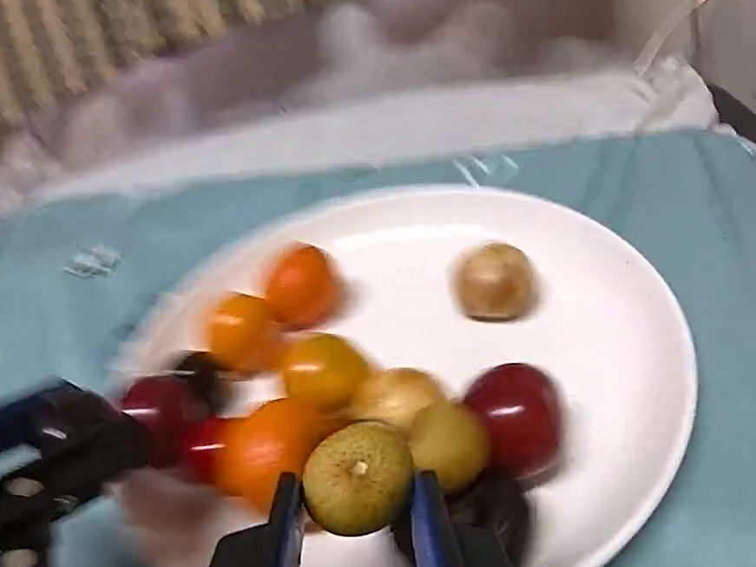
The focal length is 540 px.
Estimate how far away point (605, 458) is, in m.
0.180
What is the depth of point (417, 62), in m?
0.897
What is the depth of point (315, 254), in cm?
26.8
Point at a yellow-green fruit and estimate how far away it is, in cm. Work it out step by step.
Position in the image: (358, 477)
Opposite edges: (350, 424), (367, 534)
Size in pixels = sqrt((367 - 350)^2 + (534 - 424)^2) = 111 px
Physical size ≈ 2.5 cm
Depth = focal length * physical size / size in pixels = 540 * 2.5 / 111 = 12.2 cm
